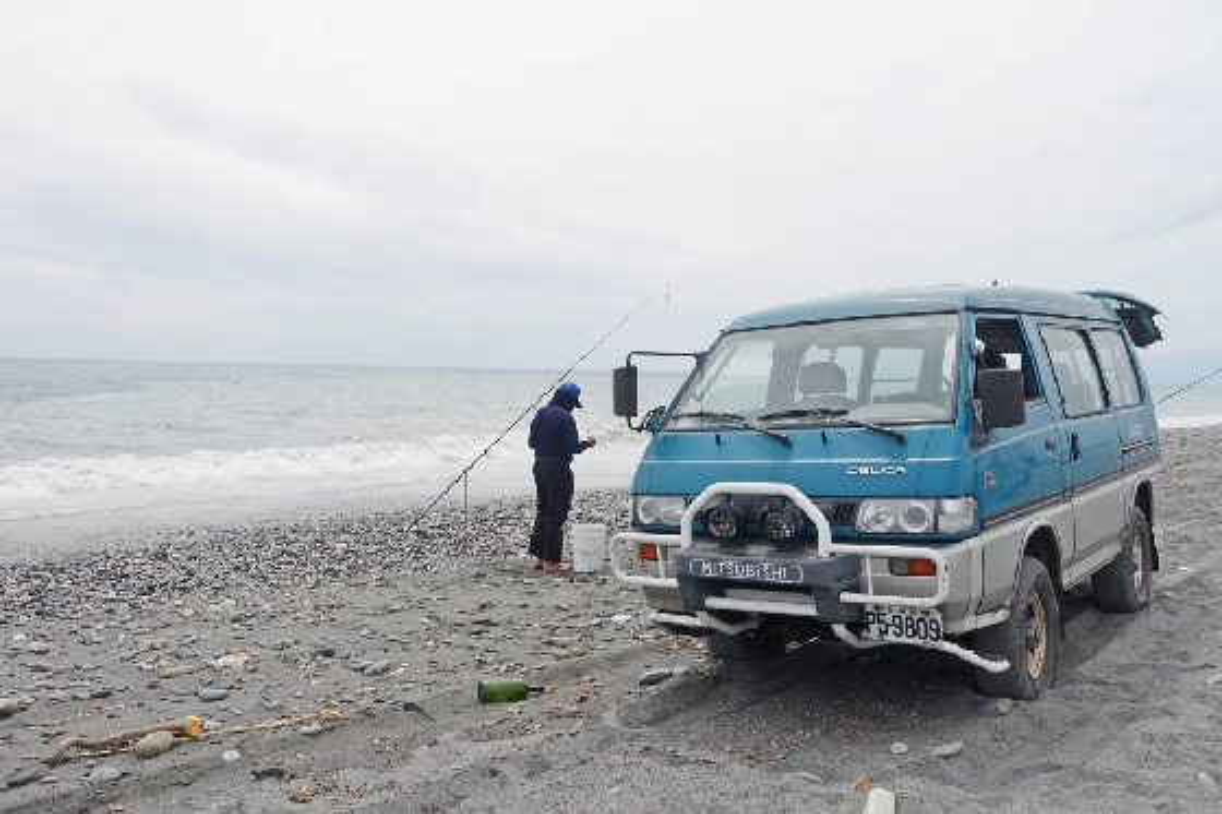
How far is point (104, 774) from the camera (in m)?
5.16
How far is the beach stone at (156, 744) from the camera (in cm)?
556.2
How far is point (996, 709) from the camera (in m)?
5.53
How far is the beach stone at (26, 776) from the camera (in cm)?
521.9
